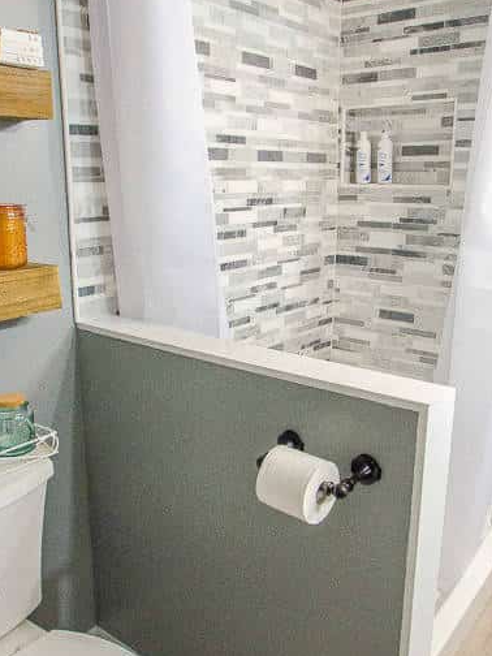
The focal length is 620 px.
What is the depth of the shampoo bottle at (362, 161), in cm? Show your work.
Endpoints: (363, 131), (363, 184)
True size ≈ 20.3 cm
Apparent size = 184 − 131 = 53 px
Distance from the camera = focal length × true size ÷ apparent size = 620 × 20.3 ÷ 53 = 237.5 cm
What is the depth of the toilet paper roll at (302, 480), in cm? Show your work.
Endpoints: (258, 469), (336, 500)
True size ≈ 15.1 cm
Apparent size = √((336 − 258)² + (500 − 469)²) = 84 px
Distance from the camera = focal length × true size ÷ apparent size = 620 × 15.1 ÷ 84 = 111.5 cm
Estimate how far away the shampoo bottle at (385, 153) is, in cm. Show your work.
Endpoints: (385, 129), (384, 183)
True size ≈ 20.4 cm
Apparent size = √((385 − 384)² + (183 − 129)²) = 54 px
Distance from the camera = focal length × true size ÷ apparent size = 620 × 20.4 ÷ 54 = 234.2 cm
